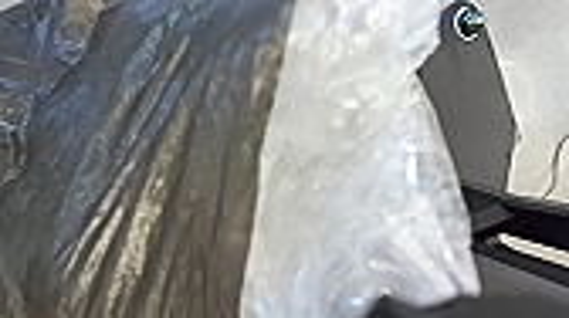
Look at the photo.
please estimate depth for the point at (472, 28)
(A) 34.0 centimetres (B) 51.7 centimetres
B

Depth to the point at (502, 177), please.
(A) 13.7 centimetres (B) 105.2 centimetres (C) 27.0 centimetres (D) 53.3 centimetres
D

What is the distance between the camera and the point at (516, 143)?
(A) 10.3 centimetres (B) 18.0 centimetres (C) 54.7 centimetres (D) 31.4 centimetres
C

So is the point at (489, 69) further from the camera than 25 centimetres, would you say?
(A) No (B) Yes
B

